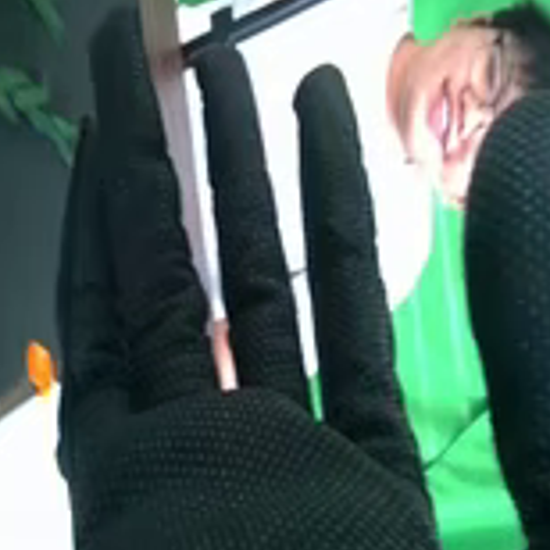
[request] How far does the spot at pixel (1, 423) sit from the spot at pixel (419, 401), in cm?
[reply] 136.5 cm
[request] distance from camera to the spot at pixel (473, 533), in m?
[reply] 1.387 m
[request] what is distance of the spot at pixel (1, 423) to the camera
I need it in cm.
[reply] 18.9 cm
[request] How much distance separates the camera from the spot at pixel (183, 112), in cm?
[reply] 50.3 cm
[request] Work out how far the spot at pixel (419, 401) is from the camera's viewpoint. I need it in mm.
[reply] 1395 mm
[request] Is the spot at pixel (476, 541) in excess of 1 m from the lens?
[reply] Yes
